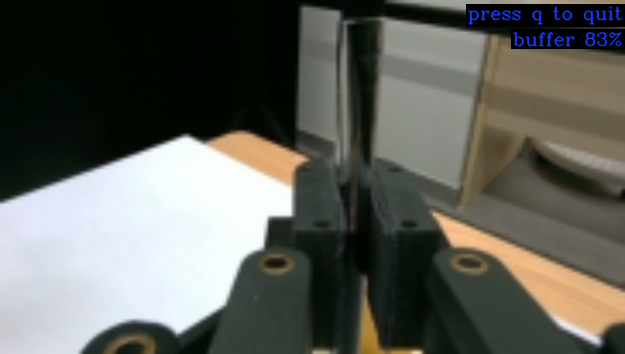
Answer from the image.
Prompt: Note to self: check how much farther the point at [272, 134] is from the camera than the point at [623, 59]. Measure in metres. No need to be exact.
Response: 0.6 metres

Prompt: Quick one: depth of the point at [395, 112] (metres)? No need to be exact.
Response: 1.6 metres

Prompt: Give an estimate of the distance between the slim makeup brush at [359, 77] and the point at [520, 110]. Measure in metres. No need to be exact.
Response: 1.4 metres

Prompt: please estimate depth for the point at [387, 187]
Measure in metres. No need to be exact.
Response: 0.1 metres

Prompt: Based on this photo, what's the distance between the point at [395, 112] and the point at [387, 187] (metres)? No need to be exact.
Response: 1.6 metres

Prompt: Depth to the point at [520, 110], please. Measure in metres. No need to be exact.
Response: 1.3 metres

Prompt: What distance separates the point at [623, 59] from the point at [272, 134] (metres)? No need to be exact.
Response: 1.1 metres

